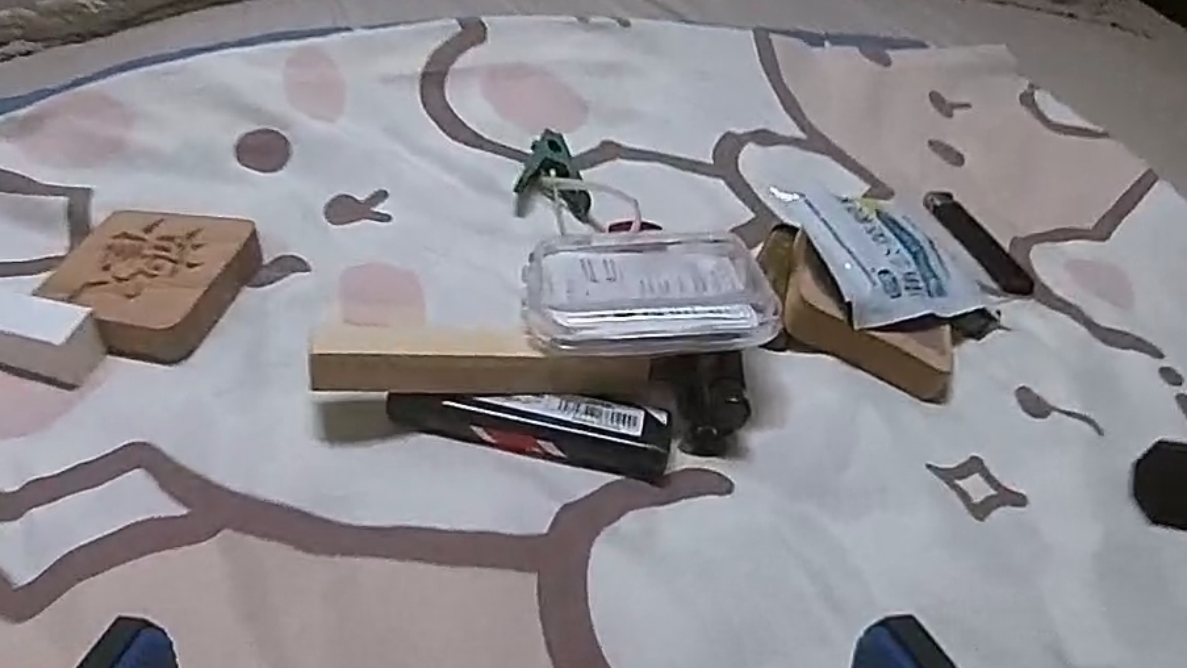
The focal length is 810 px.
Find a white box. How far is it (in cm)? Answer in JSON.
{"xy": [25, 334], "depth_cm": 23.6}
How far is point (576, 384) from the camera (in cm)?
23.1
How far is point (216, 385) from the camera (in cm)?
24.1
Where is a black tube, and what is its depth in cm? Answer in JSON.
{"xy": [531, 429], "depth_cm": 22.2}
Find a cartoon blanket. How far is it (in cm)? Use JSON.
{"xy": [518, 610], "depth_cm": 18.7}
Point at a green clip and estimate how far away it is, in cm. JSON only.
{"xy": [551, 166], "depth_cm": 32.2}
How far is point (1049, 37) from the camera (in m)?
0.66
